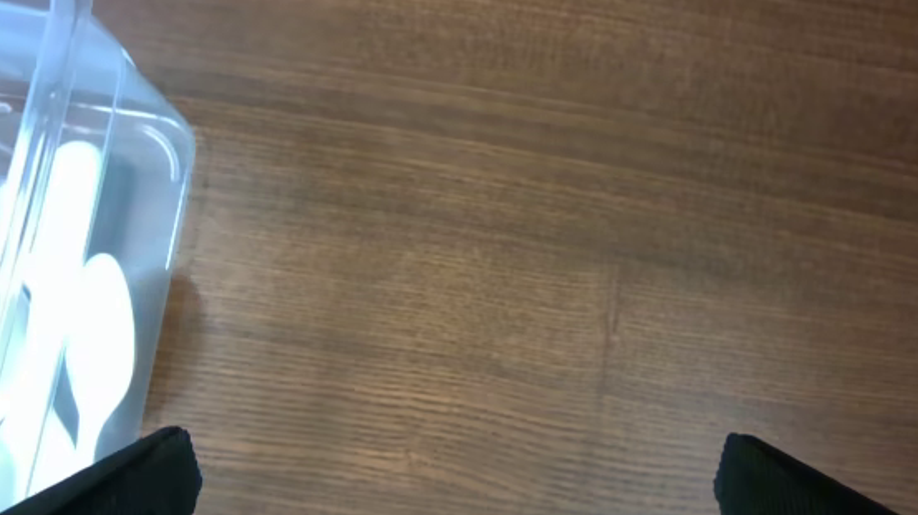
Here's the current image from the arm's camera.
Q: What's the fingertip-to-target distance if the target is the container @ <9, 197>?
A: About 12.4 cm straight-line.
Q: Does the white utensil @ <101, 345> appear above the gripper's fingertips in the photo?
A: Yes.
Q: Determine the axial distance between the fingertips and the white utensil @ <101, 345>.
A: It's 9.4 cm.
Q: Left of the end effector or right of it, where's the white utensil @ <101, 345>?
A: It's left for the white utensil @ <101, 345>.
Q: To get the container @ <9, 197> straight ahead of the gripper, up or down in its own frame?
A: It's up.
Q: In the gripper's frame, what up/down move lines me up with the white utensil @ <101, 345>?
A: Shift 4.0 cm down.
